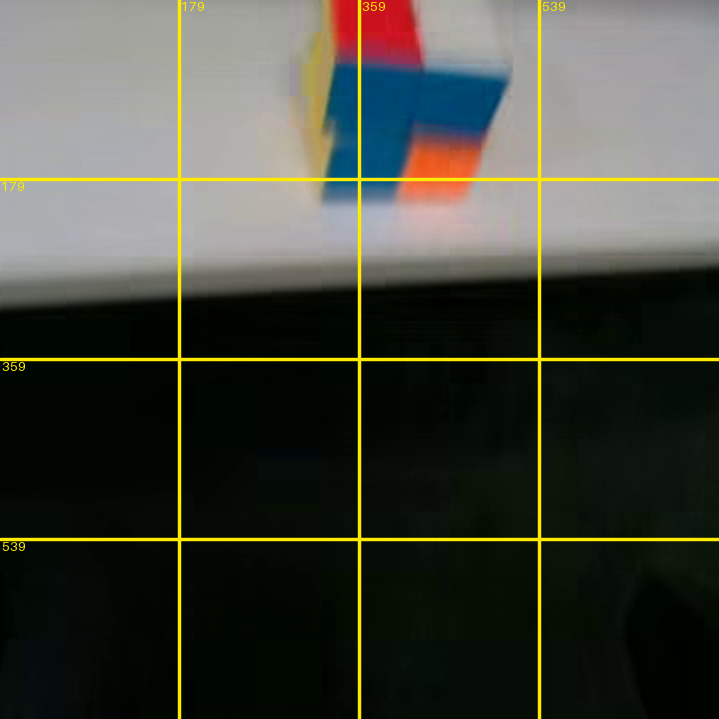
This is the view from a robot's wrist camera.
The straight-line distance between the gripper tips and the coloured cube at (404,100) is 15.2 cm.
